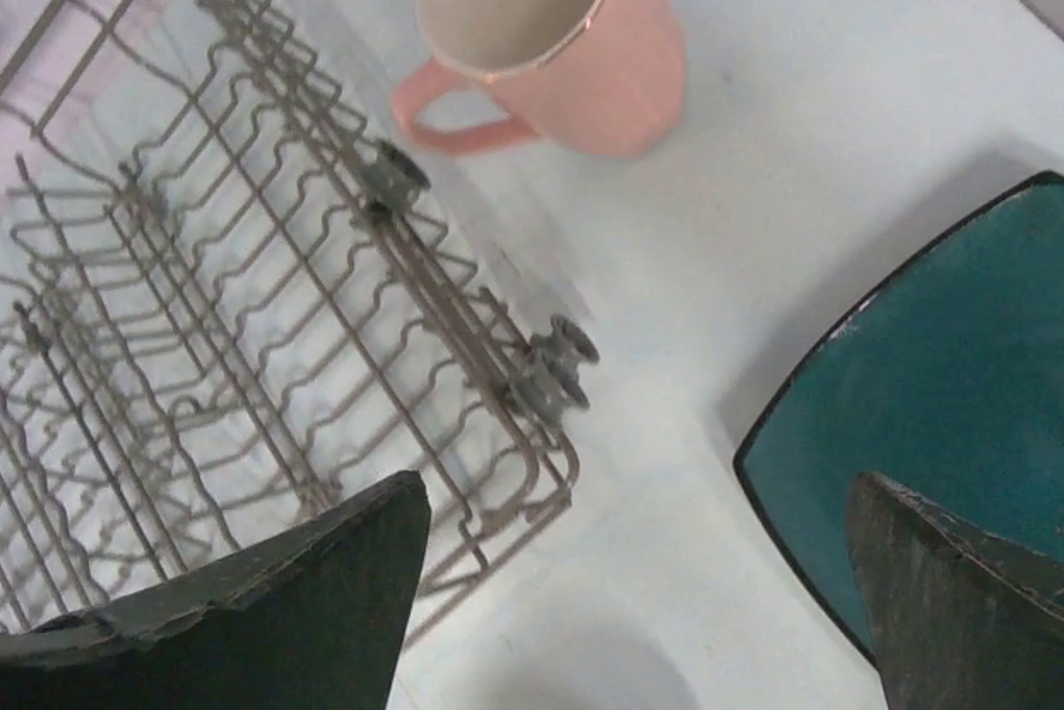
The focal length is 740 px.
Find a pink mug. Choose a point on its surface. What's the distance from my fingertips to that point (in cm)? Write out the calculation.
Where the fingertips would meet: at (632, 490), depth ≈ 14.9 cm
Pink mug: at (572, 53), depth ≈ 24.8 cm
Ahead = object depth - fingertip depth = 24.8 - 14.9 = 9.9 cm
Right of the fingertips ≈ -2.1 cm
Down from the fingertips ≈ -13.5 cm
Distance = √(ahead² + right² + down²) = √(9.9² + (-2.1)² + (-13.5)²) = 16.9 cm
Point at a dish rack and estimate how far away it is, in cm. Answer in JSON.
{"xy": [214, 339], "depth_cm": 44.7}
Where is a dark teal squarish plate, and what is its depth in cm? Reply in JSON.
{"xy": [1059, 378], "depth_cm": 27.3}
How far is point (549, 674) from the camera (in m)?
0.358
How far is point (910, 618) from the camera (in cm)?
11.3
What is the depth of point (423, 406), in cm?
39.3
